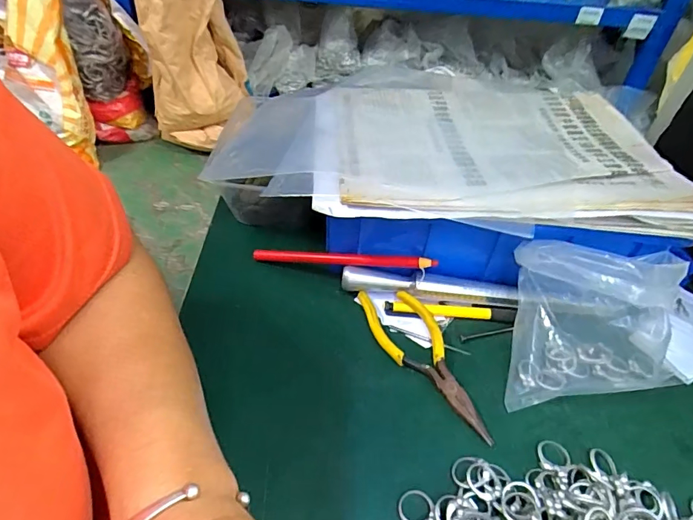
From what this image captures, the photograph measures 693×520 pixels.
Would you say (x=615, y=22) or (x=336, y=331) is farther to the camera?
(x=615, y=22)

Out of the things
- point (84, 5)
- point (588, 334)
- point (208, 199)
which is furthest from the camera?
point (84, 5)

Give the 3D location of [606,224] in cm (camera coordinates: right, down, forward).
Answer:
(18.5, -2.5, 31.7)

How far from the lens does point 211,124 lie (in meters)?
1.81

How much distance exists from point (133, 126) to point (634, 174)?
2139 mm

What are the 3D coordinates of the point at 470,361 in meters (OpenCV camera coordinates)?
(0.096, 0.079, 0.343)

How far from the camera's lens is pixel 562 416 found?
31.5 cm

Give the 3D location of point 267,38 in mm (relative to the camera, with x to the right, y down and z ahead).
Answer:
(-343, -962, 1931)

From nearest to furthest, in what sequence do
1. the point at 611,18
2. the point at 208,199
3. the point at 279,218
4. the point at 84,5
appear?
the point at 279,218 → the point at 611,18 → the point at 208,199 → the point at 84,5

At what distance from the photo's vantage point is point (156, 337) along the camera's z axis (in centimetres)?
24.7

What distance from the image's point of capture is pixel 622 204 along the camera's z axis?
12.61 inches

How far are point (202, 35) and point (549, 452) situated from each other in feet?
7.00

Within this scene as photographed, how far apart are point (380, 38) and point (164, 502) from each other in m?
1.81

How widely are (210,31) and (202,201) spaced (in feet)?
2.88

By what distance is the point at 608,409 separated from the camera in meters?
0.32

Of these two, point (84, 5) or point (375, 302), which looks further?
point (84, 5)

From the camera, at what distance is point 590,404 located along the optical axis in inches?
12.57

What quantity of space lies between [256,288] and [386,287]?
0.11 metres

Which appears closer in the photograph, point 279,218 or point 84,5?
point 279,218

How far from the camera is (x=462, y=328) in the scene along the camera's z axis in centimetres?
36.3

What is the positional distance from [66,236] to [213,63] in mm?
1934

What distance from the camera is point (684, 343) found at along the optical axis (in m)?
0.36

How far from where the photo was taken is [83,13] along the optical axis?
203.8cm
